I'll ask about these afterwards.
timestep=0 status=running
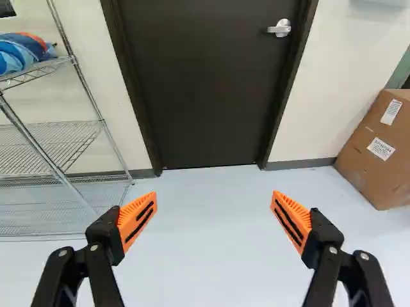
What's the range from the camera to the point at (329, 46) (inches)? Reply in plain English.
Estimated at 32.2 inches.
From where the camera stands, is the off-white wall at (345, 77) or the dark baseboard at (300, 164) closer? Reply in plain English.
The off-white wall, it seems.
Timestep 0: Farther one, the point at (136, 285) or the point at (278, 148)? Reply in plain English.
The point at (278, 148) is the farther one.
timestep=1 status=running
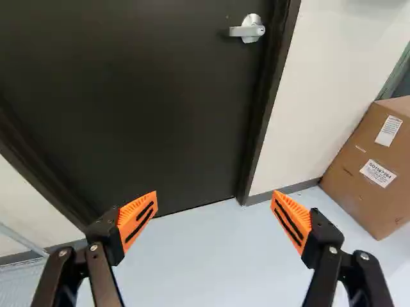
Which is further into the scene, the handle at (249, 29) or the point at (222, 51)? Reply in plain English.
The point at (222, 51) lies farther out.
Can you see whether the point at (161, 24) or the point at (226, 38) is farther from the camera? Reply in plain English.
The point at (226, 38).
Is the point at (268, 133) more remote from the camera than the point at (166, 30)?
Yes.
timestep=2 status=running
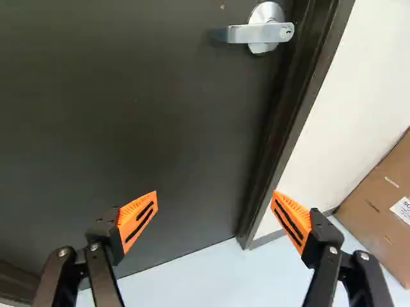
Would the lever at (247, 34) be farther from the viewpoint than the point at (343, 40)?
No.
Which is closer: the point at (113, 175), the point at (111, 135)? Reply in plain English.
The point at (111, 135), it seems.
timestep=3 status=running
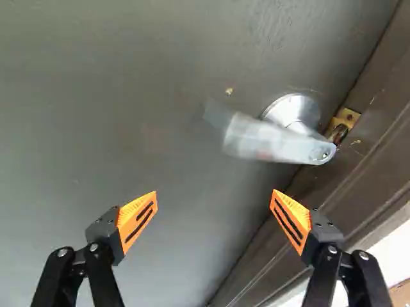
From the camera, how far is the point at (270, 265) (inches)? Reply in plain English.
12.3 inches, roughly.
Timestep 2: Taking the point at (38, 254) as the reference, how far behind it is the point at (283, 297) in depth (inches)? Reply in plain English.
Estimated 8.9 inches.
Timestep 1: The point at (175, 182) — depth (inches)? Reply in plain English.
35.4 inches from the camera.
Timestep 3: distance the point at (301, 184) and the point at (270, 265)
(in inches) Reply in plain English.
That's roughly 7.5 inches.
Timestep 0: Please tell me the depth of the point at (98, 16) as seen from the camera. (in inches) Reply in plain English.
26.4 inches or so.
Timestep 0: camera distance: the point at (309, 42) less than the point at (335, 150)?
Yes.
